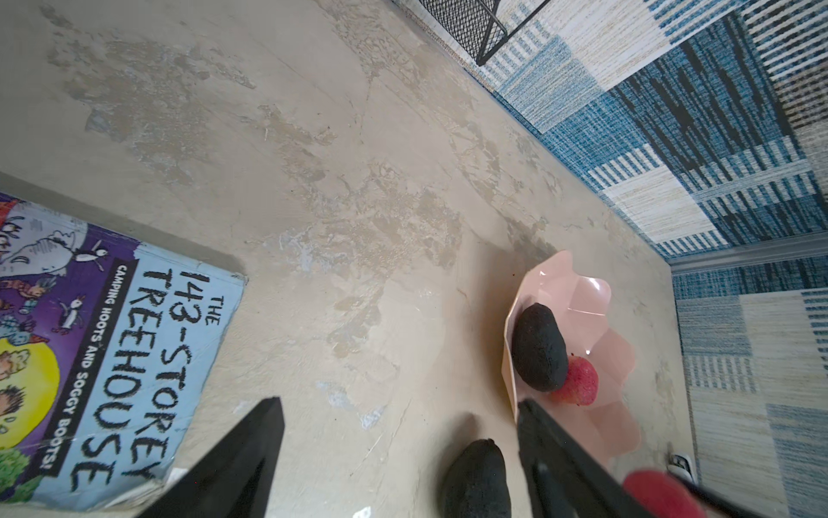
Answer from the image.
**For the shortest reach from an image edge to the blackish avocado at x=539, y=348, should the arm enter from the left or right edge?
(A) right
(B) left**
A

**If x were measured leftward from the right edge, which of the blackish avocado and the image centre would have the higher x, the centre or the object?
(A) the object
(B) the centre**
B

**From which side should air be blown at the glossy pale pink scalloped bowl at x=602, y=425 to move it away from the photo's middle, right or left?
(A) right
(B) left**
B

